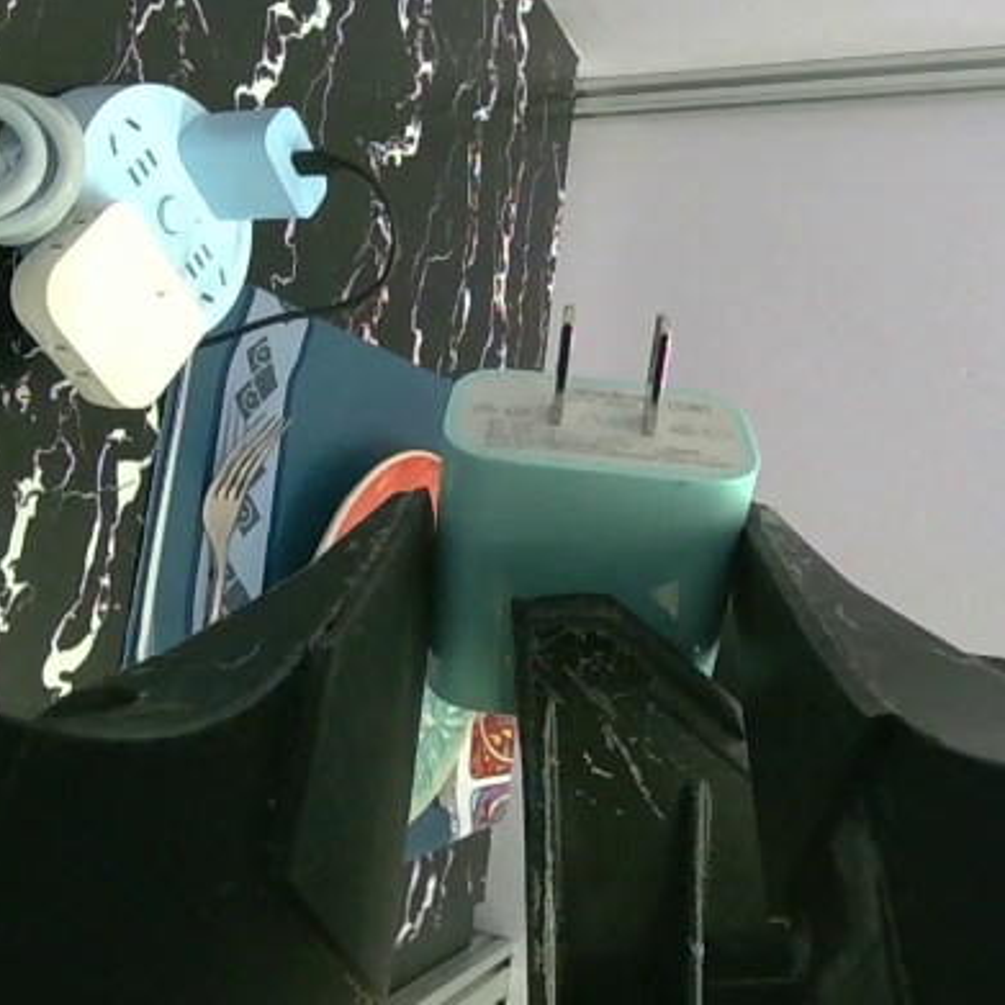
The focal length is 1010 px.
### If they were matching objects, which would take up fewer pixels in this wrist-camera shot, the white adapter or the teal plug?
[A] the teal plug
[B] the white adapter
B

### To move the white adapter away from the middle of the image, do I slide it right or left?
[A] right
[B] left
B

### If the rule is 'grab the teal plug unless it is closer to the camera than the blue charger', should the teal plug be grabbed?
[A] no
[B] yes
A

### If this photo were cut into a left photo and a right photo, which one, left or right, would the white adapter mostly be missing from?
[A] left
[B] right
B

